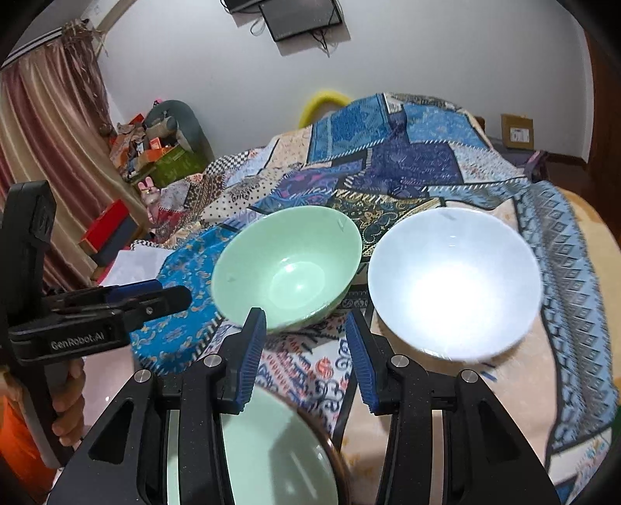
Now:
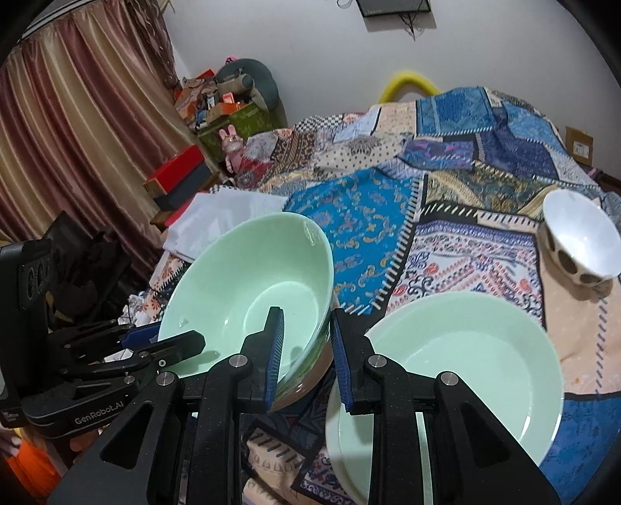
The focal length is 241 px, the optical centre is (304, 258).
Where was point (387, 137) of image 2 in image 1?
[272, 174]
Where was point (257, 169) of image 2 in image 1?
[173, 219]
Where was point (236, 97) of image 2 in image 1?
[162, 141]
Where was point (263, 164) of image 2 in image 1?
[177, 214]
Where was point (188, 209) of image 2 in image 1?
[112, 267]
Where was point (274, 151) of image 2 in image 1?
[186, 198]
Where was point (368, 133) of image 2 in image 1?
[256, 172]
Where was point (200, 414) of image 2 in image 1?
on the gripper
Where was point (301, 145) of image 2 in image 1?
[211, 188]
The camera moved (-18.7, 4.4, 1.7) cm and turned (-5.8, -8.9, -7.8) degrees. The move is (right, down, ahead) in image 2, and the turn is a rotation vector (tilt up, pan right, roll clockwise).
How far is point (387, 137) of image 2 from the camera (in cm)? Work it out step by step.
Match in image 1: (272, 174)
Lens distortion: too large to triangulate
Estimated depth ≈ 56.5 cm
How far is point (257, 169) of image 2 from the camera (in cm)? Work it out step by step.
Match in image 1: (173, 219)
Lens distortion: too large to triangulate
Estimated depth ≈ 92.8 cm
